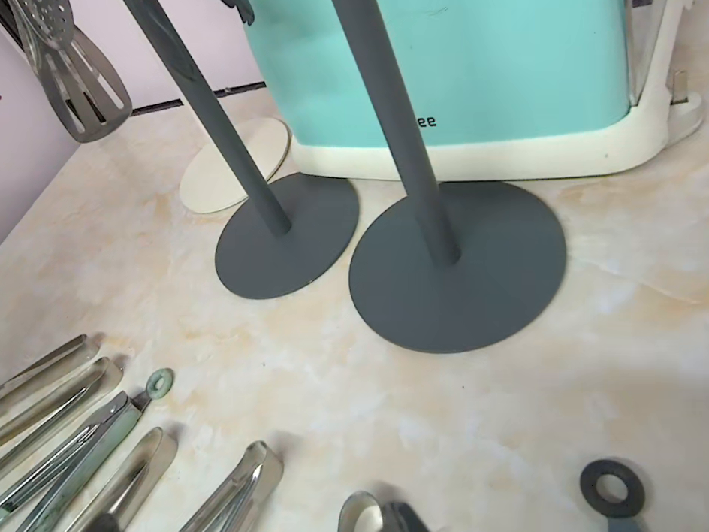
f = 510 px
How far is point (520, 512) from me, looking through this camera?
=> Approx. 26.6 centimeters.
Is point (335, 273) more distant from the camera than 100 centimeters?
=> No.
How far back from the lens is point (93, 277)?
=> Approx. 51.9 centimeters.
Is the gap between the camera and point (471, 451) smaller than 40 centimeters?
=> Yes.
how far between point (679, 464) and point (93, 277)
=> Approx. 50.7 centimeters.
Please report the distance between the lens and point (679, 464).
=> Approx. 26.0 centimeters.
